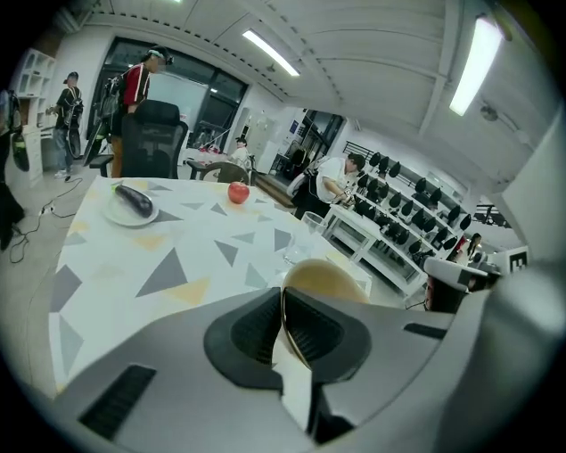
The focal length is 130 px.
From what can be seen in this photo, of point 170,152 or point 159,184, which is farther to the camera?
point 170,152

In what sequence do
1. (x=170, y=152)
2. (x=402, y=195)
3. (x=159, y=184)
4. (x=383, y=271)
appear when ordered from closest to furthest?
(x=159, y=184)
(x=170, y=152)
(x=402, y=195)
(x=383, y=271)

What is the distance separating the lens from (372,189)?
78.33 inches

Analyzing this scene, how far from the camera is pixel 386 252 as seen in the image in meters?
2.791

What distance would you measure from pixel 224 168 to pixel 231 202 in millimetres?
1175

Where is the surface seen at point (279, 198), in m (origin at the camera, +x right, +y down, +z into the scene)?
(-0.086, -0.683, 3.207)

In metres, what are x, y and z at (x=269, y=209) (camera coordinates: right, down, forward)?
(-0.057, -0.074, 0.565)

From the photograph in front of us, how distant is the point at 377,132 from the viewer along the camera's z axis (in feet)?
17.152

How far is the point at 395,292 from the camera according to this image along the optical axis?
191.8 centimetres

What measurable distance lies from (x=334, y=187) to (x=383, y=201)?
1.273m

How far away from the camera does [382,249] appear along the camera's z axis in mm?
2834

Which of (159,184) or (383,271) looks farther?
(383,271)

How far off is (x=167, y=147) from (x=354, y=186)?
2590 millimetres

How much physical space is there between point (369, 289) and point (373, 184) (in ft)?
7.194

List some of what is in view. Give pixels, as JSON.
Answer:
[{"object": "brown bowl", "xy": [323, 276]}]

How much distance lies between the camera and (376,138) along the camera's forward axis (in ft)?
17.647

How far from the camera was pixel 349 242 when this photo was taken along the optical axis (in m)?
2.481

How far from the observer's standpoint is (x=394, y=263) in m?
2.477
